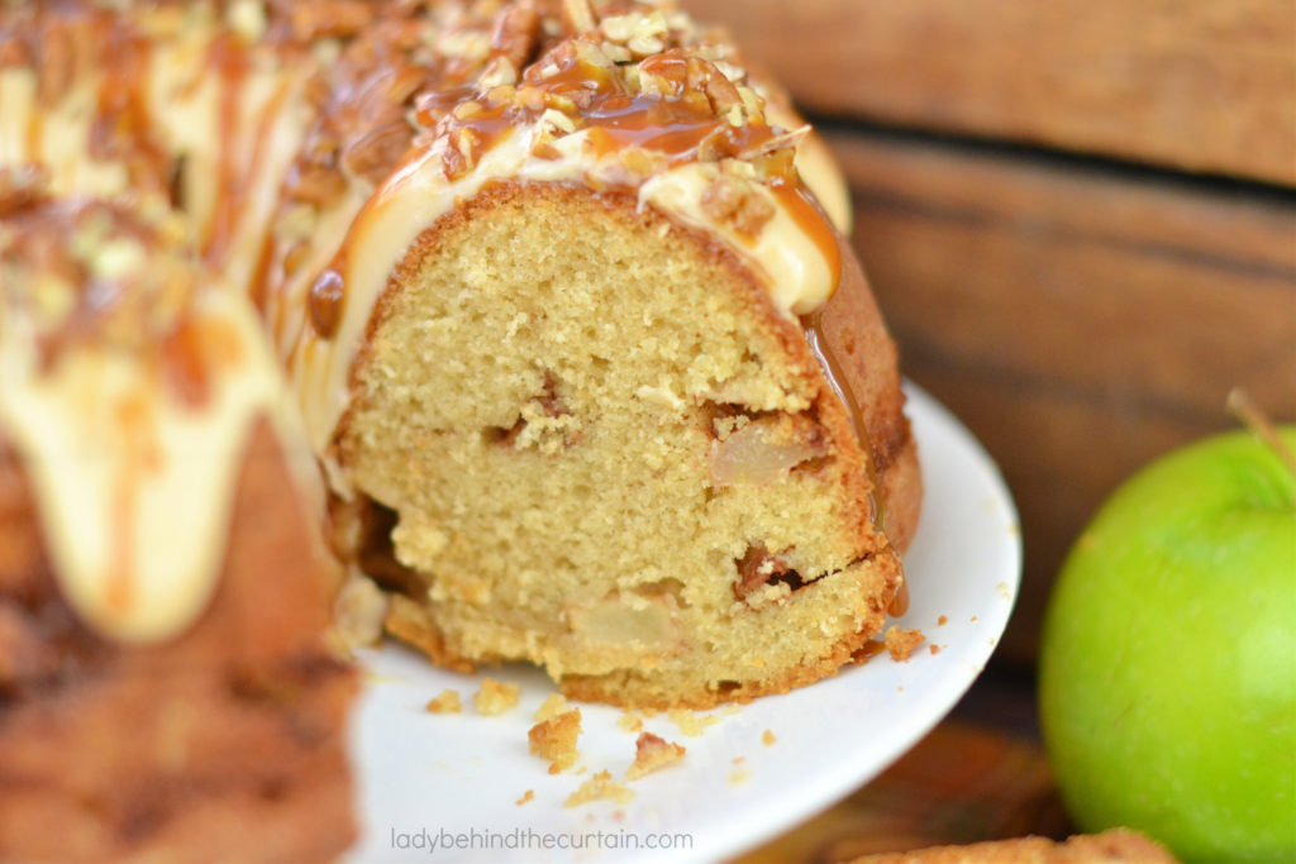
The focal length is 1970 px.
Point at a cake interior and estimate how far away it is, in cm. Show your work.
Position in the image: (609, 456)
Opposite edges: (399, 270), (839, 662)
Size in the image = sqrt((839 - 399)^2 + (662 - 270)^2) = 589 px
Actual size ≈ 9.0 cm
Distance from the camera = focal length * actual size / size in the image = 1970 * 9.0 / 589 = 30.1 cm
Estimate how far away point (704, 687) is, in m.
0.31
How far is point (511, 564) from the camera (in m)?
0.32
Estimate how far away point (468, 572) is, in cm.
31.9
